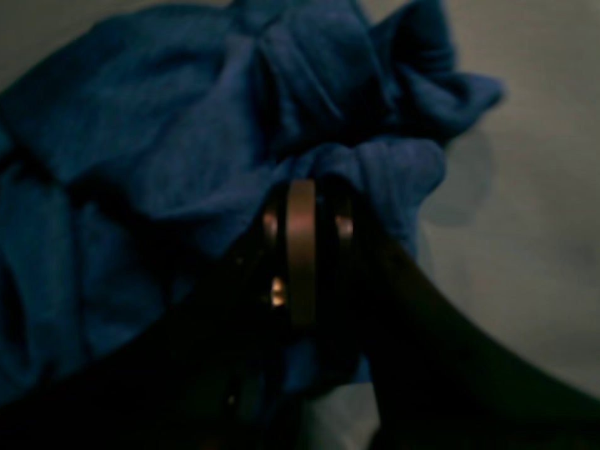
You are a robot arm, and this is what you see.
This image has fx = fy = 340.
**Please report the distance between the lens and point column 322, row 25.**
11.6 centimeters.

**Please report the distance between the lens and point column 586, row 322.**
11.1 centimeters.

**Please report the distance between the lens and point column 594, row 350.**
10.9 centimeters.

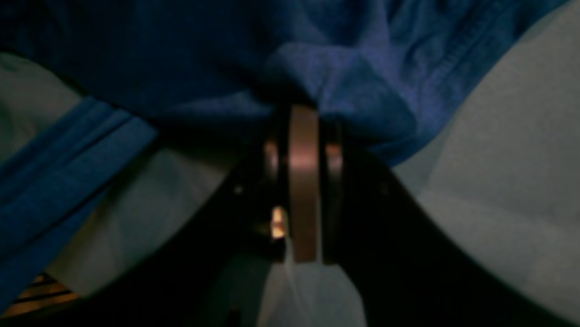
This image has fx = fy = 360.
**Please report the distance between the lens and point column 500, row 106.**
16.6 centimeters.

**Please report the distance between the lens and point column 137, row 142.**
24.5 centimeters.

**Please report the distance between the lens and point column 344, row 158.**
9.3 centimeters.

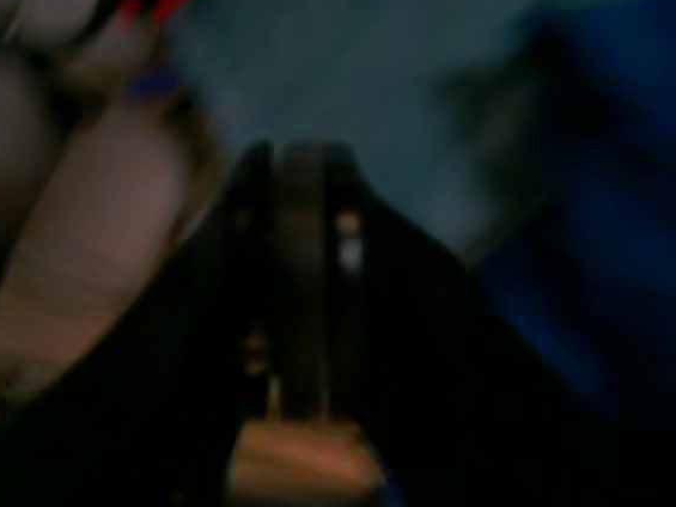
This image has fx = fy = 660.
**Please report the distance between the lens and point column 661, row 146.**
23.7 centimeters.

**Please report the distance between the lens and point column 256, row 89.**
42.0 centimeters.

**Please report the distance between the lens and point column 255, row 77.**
42.8 centimeters.

